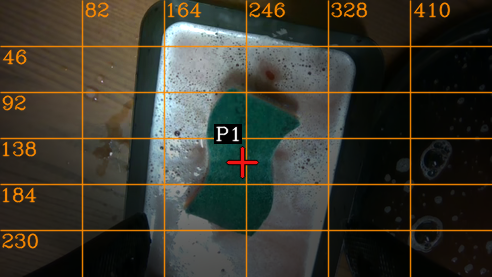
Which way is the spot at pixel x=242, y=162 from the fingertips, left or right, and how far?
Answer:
left by 0.4 centimeters
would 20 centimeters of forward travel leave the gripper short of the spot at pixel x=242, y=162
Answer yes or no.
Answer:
no
